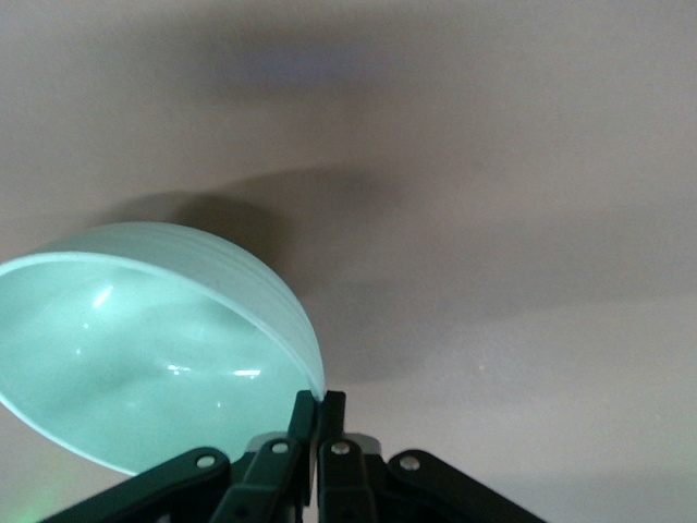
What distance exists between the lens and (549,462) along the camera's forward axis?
0.291 m

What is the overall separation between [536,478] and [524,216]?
224mm

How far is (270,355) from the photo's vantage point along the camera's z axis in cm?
20.6

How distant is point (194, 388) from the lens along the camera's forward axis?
0.208 m

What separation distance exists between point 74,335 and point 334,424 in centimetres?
12.6

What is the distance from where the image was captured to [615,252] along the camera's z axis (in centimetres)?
18.9

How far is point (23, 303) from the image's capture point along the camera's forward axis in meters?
0.158

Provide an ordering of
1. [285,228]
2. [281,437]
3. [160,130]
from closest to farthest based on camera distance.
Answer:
[281,437]
[160,130]
[285,228]

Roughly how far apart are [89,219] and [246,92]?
9.8 centimetres

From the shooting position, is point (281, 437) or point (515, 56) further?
point (515, 56)

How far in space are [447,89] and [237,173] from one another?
88mm

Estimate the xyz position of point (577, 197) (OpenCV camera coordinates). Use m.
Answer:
(0.094, -0.027, 0.174)

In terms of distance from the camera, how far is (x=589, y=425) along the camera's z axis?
264mm

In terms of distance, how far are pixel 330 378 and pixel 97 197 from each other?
0.500ft

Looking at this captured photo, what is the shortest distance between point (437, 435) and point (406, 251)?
0.148 meters

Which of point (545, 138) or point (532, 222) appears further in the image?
point (532, 222)

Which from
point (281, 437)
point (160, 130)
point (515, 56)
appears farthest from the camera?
point (160, 130)

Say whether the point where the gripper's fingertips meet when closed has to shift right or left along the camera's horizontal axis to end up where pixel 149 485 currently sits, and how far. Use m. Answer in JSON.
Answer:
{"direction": "left", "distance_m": 0.038}

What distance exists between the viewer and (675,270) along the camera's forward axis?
193mm

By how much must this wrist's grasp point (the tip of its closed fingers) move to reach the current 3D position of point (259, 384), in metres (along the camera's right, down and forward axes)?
(-0.034, 0.000, 0.043)

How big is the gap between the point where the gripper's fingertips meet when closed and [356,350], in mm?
71

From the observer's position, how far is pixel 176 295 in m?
0.197

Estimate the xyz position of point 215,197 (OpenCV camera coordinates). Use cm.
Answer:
(-5.9, -2.8, 18.1)

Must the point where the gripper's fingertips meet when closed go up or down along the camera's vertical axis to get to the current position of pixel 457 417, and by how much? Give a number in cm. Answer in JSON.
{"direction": "down", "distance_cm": 3.8}

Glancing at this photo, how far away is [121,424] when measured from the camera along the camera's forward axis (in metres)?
0.193

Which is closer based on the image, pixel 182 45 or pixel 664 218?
pixel 182 45

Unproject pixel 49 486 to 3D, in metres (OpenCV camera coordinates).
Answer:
(-0.239, 0.177, 0.331)
